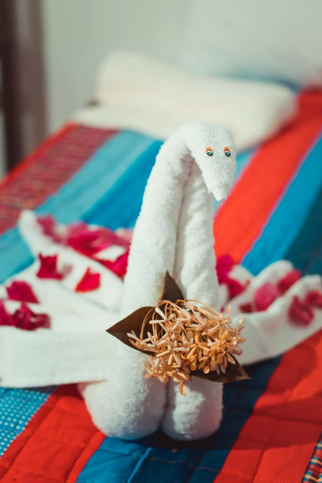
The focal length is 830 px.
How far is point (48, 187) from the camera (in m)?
1.624
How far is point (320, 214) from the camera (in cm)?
147.0
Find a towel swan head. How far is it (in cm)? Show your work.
Pixel: (213, 156)
Opposite edges: (200, 122), (226, 196)
Span in pixels = √((226 - 200)² + (196 - 122)²) = 78 px
True span ≈ 8.2 cm
Depth = focal length · true span / span in pixels = 830 · 8.2 / 78 = 87.3 cm
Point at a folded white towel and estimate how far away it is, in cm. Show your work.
Pixel: (185, 100)
Opposite edges: (98, 91), (293, 112)
Span in pixels = √((293 - 98)² + (112 - 91)²) = 196 px
True span ≈ 43.7 cm
Depth = focal length · true span / span in pixels = 830 · 43.7 / 196 = 185.1 cm
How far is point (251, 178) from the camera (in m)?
1.597
